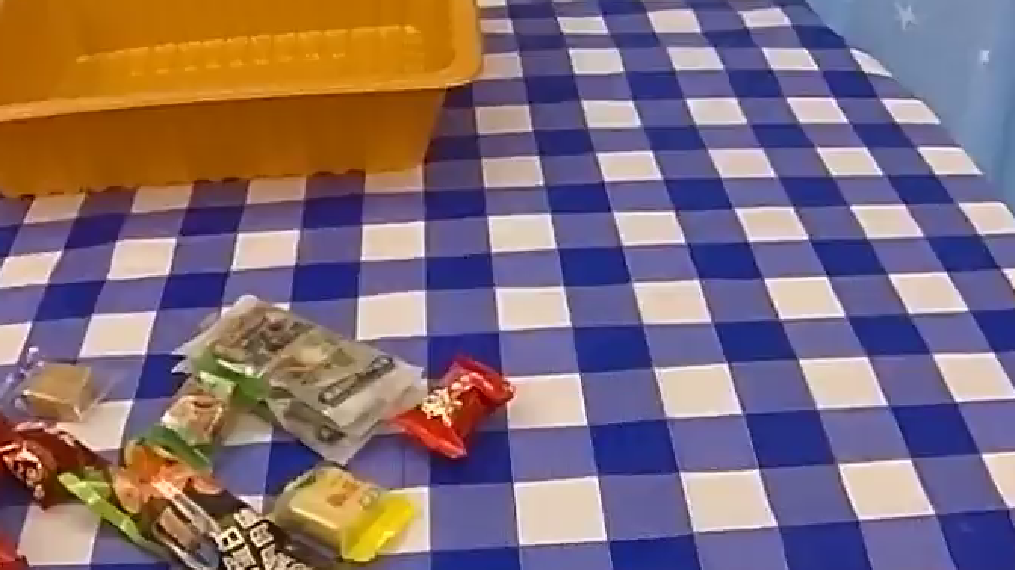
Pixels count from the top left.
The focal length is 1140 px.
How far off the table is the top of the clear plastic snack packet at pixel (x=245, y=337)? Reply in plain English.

It reaches 1.9 centimeters.

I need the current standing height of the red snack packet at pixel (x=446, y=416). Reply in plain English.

Its top is 1.7 centimeters up.

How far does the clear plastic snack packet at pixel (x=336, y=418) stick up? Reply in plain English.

Its top is 1.9 centimeters up.

